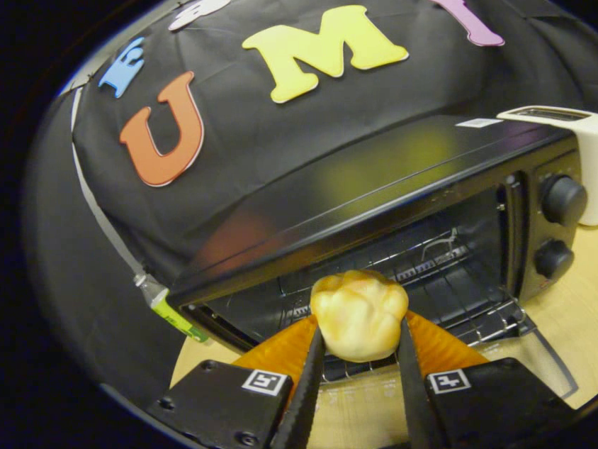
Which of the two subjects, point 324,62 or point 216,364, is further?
point 324,62

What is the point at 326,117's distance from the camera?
0.444m

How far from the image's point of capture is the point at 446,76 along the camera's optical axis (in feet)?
1.141

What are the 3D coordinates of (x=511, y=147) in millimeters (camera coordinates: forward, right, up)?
(80, 112, 53)

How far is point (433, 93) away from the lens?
14.75 inches

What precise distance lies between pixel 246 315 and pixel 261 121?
0.447 m

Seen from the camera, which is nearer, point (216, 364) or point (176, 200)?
point (216, 364)

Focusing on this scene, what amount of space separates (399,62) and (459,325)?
1.900 feet

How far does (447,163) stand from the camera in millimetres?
104

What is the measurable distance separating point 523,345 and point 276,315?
10.25 inches

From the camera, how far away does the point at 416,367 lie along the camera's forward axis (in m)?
0.067

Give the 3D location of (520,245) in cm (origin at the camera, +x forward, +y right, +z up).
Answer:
(10.1, 14.5, -1.6)

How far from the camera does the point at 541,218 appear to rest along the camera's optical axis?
8.5 centimetres

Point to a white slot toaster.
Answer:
(593,161)

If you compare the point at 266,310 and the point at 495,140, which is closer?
the point at 495,140

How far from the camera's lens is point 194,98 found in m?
0.470

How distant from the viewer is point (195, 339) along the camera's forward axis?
14.64 inches

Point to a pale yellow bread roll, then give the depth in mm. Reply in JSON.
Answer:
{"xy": [359, 315], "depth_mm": 115}

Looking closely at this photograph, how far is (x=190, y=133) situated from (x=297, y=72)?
0.302 meters

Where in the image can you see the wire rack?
[441, 278]

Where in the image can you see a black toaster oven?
[384,179]
